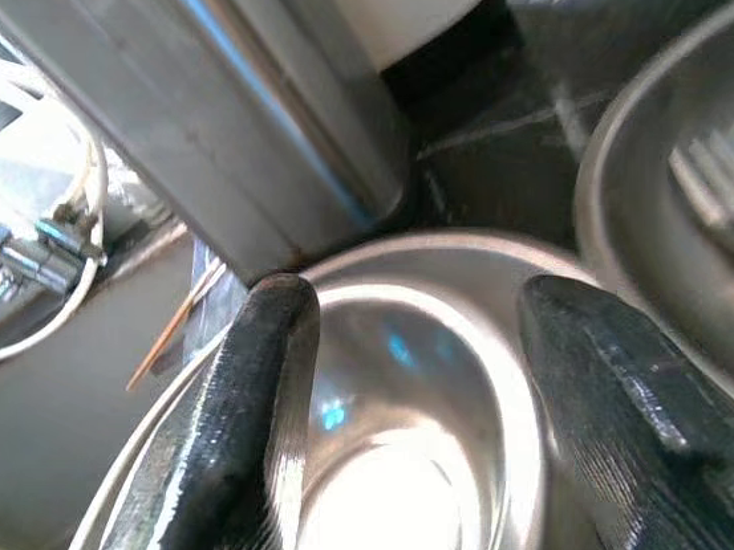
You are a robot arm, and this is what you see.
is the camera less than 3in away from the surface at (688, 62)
no
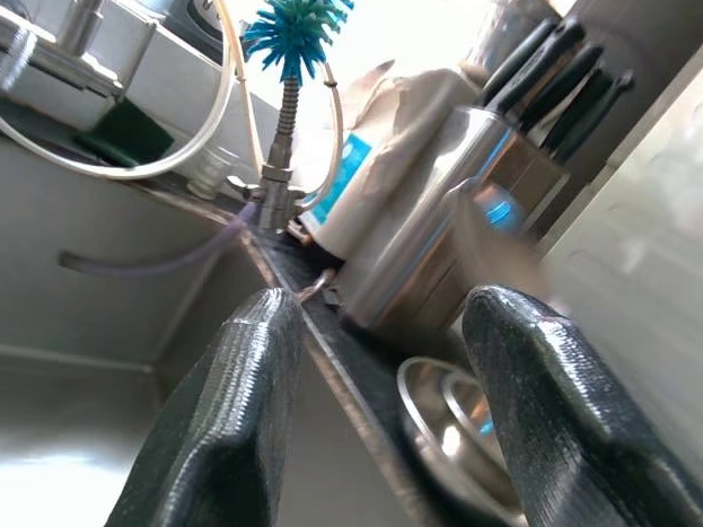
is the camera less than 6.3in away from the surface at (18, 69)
no
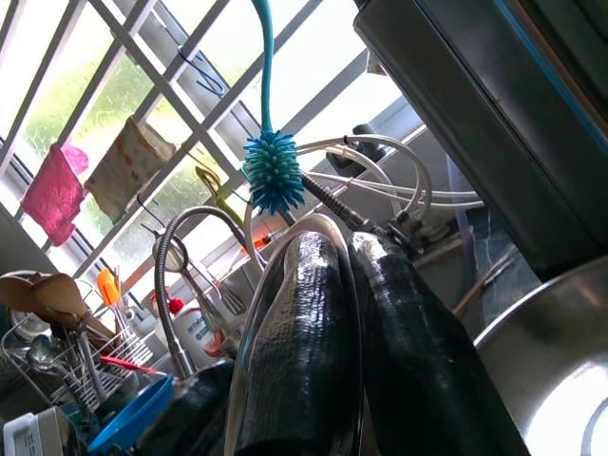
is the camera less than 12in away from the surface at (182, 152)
no
